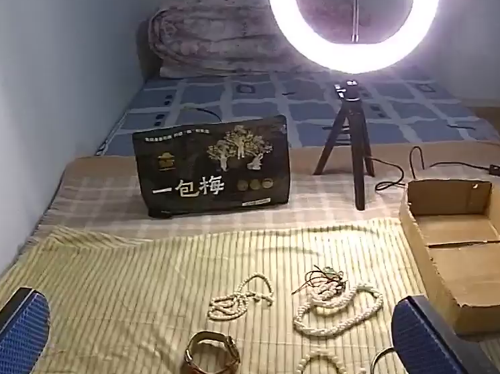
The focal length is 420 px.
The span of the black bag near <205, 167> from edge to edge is 14.1 cm.
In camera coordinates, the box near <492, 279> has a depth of 45.5 cm.
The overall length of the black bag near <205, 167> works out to 23.5 cm.
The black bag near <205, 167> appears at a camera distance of 63.8 cm.
